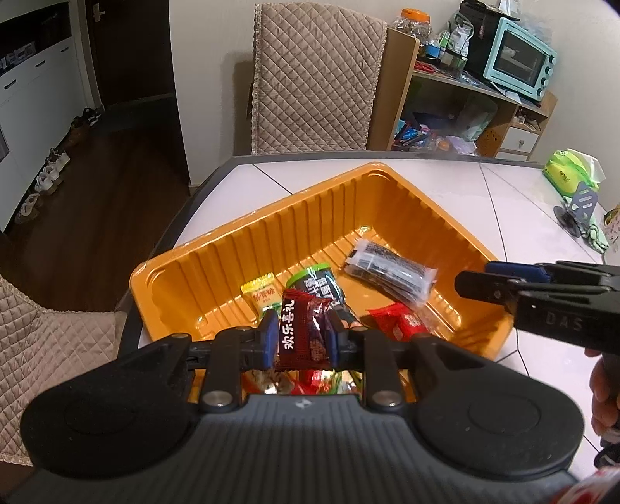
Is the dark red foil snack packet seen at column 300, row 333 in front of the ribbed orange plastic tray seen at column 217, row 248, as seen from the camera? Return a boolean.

True

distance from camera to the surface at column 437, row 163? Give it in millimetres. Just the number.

457

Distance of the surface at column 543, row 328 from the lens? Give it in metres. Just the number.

0.106

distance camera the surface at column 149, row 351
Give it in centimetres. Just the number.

7.9

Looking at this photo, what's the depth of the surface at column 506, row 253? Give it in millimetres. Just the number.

334

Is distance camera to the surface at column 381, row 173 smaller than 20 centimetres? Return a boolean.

False

